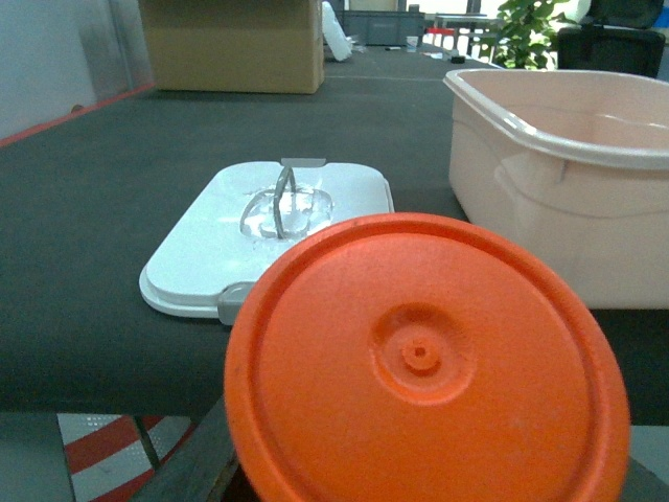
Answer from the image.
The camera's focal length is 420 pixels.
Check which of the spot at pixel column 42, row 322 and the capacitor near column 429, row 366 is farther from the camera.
The spot at pixel column 42, row 322.
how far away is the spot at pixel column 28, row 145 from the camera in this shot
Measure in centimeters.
I'd say 74.2 centimetres.
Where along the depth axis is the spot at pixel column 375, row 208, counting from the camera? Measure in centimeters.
Depth: 49.7 centimetres.
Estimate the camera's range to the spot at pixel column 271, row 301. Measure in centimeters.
6.5 centimetres from the camera.
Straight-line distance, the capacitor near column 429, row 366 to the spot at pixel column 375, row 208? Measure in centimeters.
Just about 44.0 centimetres.
